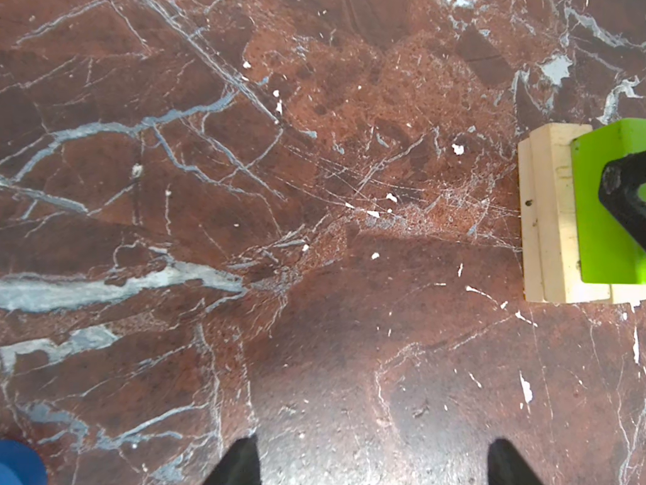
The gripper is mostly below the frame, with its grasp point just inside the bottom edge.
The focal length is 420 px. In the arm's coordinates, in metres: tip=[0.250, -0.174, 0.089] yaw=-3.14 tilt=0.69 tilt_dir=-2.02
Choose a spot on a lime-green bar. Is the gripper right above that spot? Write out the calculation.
Lime-green bar: pixel (614, 261)
Going straight down, the gripper lands at: (304, 389)
Gap right in the picture ≈ 0.114 m
Gap up in the picture ≈ 0.047 m
Picture right, in the arm's axes = (cos(yaw), sin(yaw)) = (cos(-3.14), sin(-3.14)) = (-1.000, -0.002)
Picture up, in the arm's axes = (-sin(yaw), cos(yaw)) = (0.002, -1.000)
Move = gap right * picture right + gap up * picture up = 0.114 * (-1.000, -0.002) + 0.047 * (0.002, -1.000) = (-0.114, -0.047) m
Goal = tip + move = (0.250, -0.174) + (-0.114, -0.047) = (0.136, -0.221) m
Length of the move = sqrt((-0.114)^2 + (-0.047)^2) = 0.123 m
Lined up (within 0.02 m)? 0.123 >= 0.02, so no
